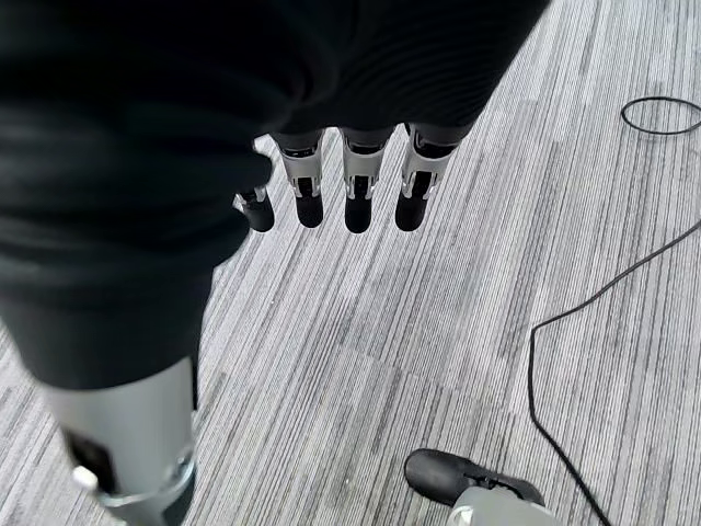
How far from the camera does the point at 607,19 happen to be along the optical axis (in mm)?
742

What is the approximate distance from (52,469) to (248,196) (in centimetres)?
88.8

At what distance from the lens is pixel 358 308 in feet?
2.062

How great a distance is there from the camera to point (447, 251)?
623 mm

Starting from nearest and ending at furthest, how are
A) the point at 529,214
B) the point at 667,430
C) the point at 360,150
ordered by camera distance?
the point at 360,150 < the point at 667,430 < the point at 529,214

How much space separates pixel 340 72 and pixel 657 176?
0.832 meters

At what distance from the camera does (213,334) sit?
2.277 feet

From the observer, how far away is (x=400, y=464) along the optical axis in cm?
54.8

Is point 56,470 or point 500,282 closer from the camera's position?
point 500,282

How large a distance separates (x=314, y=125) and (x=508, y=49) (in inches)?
1.84

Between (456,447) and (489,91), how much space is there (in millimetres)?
565

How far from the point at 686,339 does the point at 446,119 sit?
27.19 inches

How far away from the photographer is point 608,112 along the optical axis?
2.236 feet

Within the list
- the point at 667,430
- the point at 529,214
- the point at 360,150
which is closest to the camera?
the point at 360,150

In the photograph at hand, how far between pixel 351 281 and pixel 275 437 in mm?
306

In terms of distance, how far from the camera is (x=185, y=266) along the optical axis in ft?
0.161

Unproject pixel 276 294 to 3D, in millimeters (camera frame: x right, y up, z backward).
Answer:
(-113, -28, -682)

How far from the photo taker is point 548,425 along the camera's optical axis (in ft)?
1.719

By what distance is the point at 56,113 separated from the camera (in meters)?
0.036

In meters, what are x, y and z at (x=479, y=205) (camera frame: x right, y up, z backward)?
(0.269, 0.138, -0.642)

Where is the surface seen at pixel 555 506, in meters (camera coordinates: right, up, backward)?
(0.316, -0.323, -0.492)

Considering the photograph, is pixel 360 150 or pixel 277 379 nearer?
pixel 360 150
